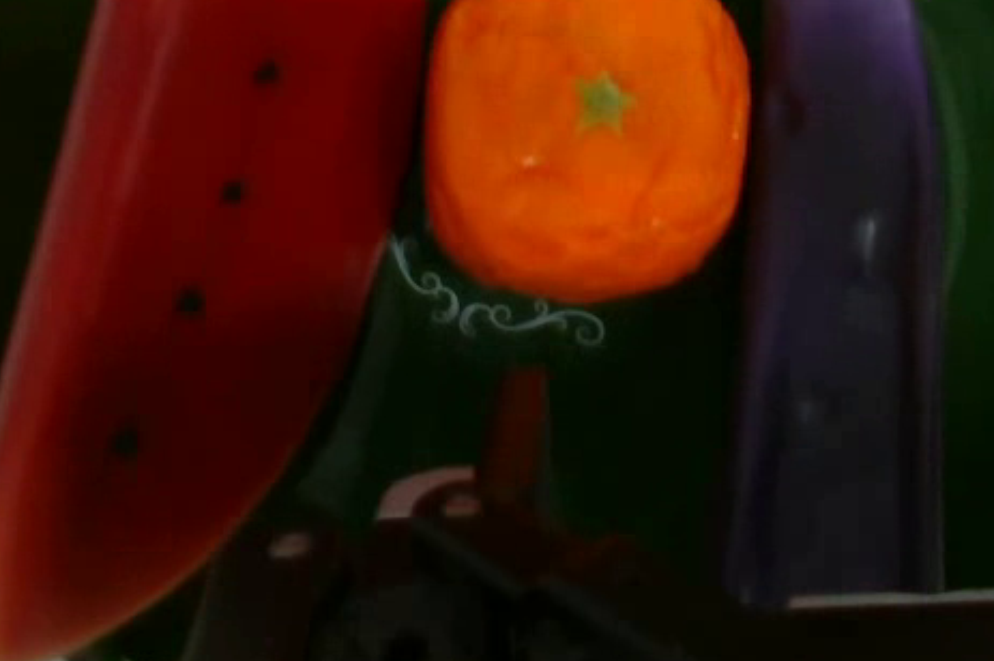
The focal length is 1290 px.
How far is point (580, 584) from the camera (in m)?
0.114
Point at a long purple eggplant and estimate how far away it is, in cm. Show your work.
Pixel: (840, 413)
Edges: (752, 180), (939, 181)
Apparent span = √((939 - 752)² + (181 - 180)²) = 187 px
True span ≈ 3.0 cm
Distance = focal length × true span / apparent span = 1290 × 3.0 / 187 = 20.7 cm
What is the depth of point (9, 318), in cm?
22.4
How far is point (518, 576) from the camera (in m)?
0.121
